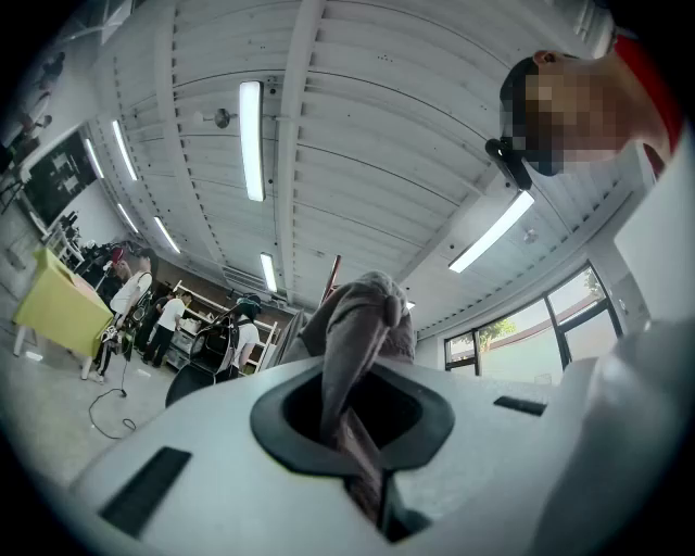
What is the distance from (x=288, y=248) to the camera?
8.641 ft

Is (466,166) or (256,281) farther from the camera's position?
(256,281)

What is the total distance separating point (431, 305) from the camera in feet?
10.992

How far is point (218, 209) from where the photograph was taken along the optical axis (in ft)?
7.649

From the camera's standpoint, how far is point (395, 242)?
7.356 ft

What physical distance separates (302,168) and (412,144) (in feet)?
3.937

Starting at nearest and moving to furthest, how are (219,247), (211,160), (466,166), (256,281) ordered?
(466,166) < (211,160) < (219,247) < (256,281)

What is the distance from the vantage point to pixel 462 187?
143.1 cm

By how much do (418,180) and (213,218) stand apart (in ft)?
11.396

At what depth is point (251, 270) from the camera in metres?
3.731

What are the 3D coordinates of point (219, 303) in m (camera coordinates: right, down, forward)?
(-3.443, 0.742, 3.787)

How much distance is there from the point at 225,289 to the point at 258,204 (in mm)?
3217

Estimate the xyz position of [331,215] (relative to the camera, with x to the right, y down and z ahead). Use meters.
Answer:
(-0.196, -0.814, 2.106)

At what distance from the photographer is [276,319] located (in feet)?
13.648

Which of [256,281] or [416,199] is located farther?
[256,281]

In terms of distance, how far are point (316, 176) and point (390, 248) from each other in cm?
139.4

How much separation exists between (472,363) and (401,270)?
2.817 meters

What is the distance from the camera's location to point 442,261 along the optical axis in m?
2.318

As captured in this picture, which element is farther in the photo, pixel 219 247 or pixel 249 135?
pixel 219 247

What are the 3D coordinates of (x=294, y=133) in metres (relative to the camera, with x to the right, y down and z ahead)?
(-0.511, -1.425, 1.278)

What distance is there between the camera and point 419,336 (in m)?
4.520

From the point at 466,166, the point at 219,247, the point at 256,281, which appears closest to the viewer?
the point at 466,166

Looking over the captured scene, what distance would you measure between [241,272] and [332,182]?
3359mm
